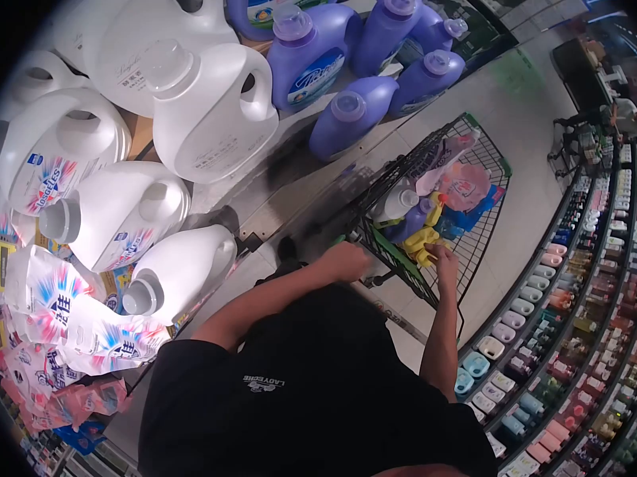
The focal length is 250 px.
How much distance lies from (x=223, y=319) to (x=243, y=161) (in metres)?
0.313

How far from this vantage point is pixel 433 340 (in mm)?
485

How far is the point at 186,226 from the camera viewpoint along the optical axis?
0.495 m

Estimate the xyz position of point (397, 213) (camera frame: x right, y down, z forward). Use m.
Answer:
(0.267, -0.088, 0.805)

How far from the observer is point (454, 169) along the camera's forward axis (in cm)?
97.1

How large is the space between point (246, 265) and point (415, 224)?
0.956 metres

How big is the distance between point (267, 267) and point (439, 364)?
3.728 feet

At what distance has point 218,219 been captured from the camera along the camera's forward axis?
595mm

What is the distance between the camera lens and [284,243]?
57.22 inches

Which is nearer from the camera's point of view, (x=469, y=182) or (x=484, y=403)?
(x=469, y=182)

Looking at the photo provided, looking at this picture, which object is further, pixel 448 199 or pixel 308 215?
pixel 308 215

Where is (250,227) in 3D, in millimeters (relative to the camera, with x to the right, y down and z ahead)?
(-175, -29, 614)

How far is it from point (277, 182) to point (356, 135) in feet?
0.839

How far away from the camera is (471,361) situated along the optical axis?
4.767 ft

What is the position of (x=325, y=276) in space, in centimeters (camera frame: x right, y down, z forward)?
(1.4, 7.5, 47.4)

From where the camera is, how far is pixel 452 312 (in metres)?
0.492

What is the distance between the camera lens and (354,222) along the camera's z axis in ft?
4.470

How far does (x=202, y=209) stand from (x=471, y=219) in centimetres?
96.2

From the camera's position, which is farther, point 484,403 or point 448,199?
point 484,403

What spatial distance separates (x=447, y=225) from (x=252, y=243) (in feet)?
2.592

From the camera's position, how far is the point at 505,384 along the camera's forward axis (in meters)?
1.104
